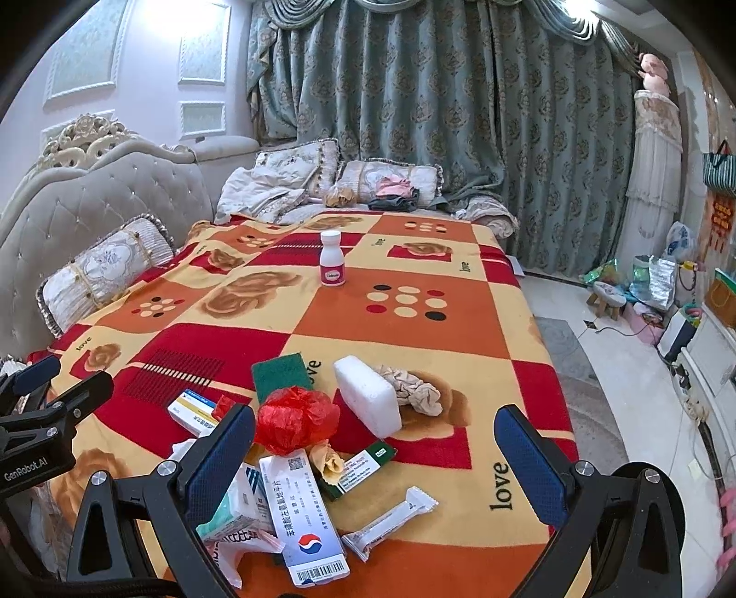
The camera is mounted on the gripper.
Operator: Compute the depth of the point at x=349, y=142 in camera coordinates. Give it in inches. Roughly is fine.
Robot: I'd estimate 65 inches.
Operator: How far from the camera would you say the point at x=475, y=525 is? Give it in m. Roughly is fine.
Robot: Looks like 0.20 meters.
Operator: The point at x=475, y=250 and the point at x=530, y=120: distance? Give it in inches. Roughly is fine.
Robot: Estimated: 61 inches.
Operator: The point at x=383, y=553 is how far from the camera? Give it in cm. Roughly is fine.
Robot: The depth is 18 centimeters.
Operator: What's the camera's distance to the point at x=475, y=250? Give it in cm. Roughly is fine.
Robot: About 74 centimeters.
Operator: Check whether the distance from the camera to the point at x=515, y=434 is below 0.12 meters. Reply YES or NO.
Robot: YES
